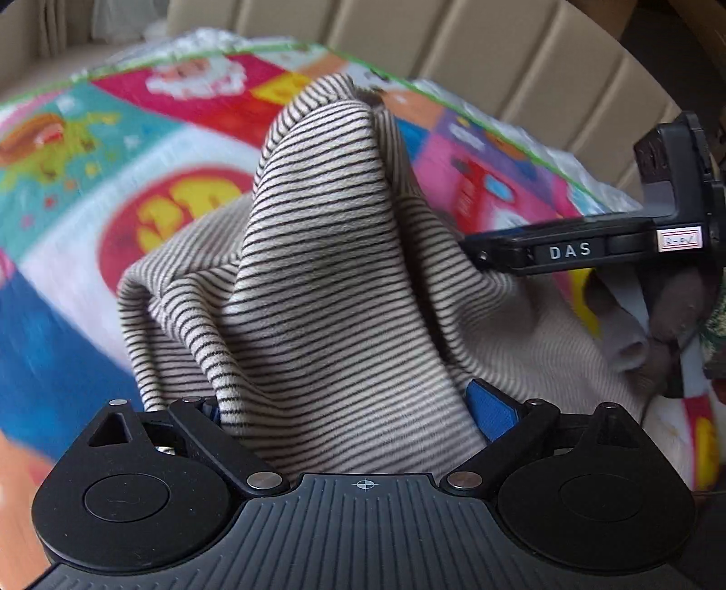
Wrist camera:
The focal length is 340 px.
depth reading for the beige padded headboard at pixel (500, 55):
19.0 inches
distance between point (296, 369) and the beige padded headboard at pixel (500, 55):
26.3 inches
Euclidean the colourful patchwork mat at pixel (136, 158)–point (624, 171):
36.7 inches
